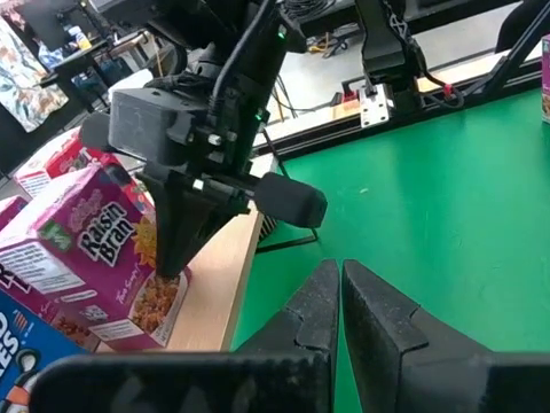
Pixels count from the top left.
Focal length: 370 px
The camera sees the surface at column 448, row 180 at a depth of 48.9 centimetres.
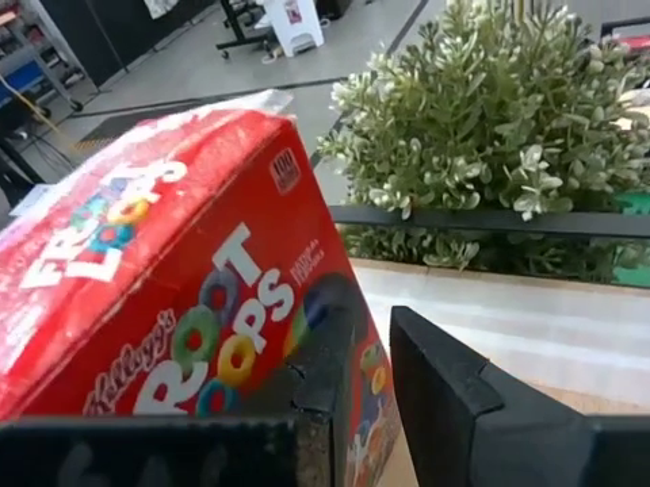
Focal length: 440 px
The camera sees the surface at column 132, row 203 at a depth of 7.4 centimetres.
